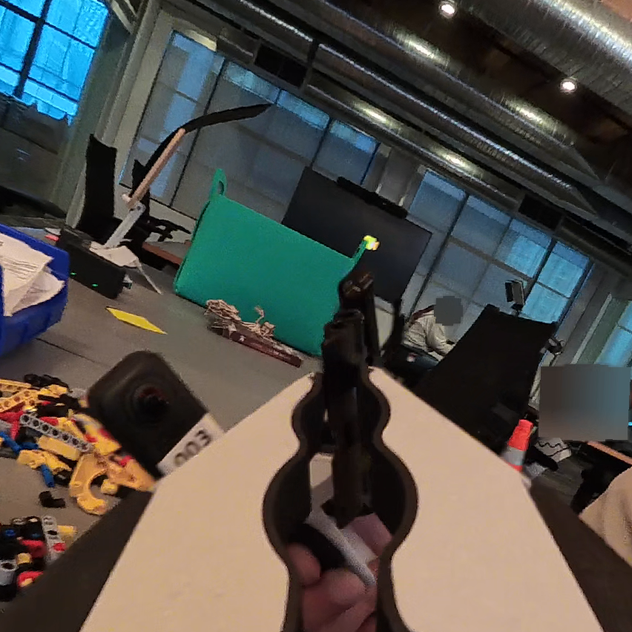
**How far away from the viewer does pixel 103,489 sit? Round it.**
41 centimetres

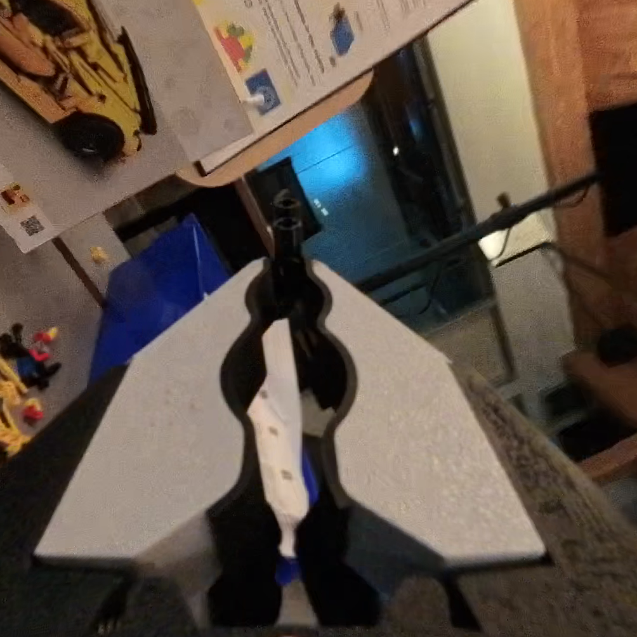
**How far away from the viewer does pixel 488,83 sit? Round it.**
393 centimetres

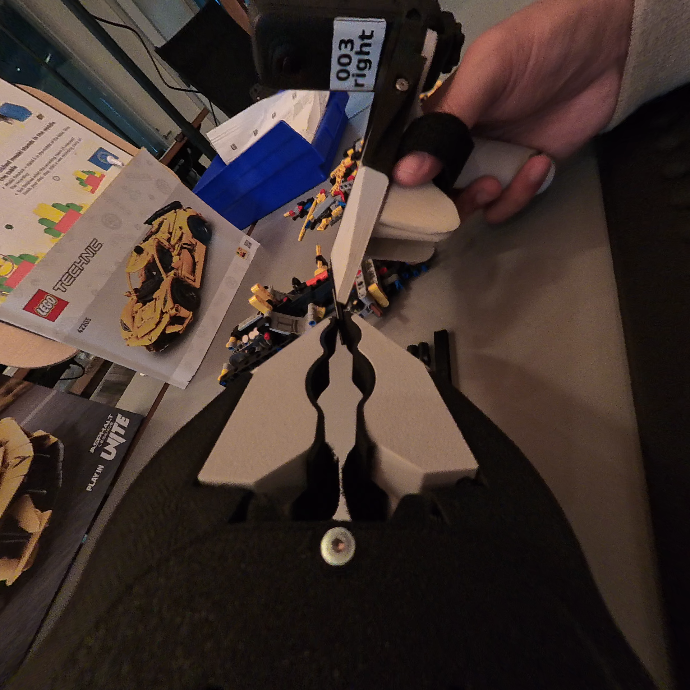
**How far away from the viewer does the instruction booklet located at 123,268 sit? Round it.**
35 centimetres

